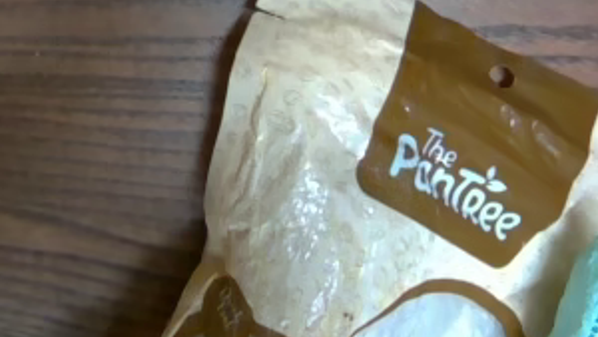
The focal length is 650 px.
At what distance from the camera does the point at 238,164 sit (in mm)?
189

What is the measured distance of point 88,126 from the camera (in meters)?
0.20

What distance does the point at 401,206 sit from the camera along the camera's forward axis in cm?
18.9

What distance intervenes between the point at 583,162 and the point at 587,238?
2.4 centimetres

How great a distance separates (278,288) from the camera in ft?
0.59

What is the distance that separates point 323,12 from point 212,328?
0.321 ft

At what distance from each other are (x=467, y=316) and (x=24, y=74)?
15.6cm

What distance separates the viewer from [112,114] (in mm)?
197

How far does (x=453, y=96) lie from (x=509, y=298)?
67mm

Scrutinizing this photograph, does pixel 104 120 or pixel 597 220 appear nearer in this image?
pixel 104 120

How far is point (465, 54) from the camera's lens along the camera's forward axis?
0.675ft

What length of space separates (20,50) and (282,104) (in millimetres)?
83

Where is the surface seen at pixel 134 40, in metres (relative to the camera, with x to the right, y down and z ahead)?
(-0.051, -0.039, 0.195)

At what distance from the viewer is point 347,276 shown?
186 mm

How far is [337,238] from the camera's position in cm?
18.3

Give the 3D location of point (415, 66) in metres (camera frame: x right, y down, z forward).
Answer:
(0.032, -0.029, 0.194)

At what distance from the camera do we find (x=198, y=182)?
0.21 metres

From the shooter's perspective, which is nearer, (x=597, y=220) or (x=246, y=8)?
(x=246, y=8)

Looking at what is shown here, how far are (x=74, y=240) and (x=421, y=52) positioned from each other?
121 mm

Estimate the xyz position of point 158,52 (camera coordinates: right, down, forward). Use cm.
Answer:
(-4.4, -3.6, 19.7)
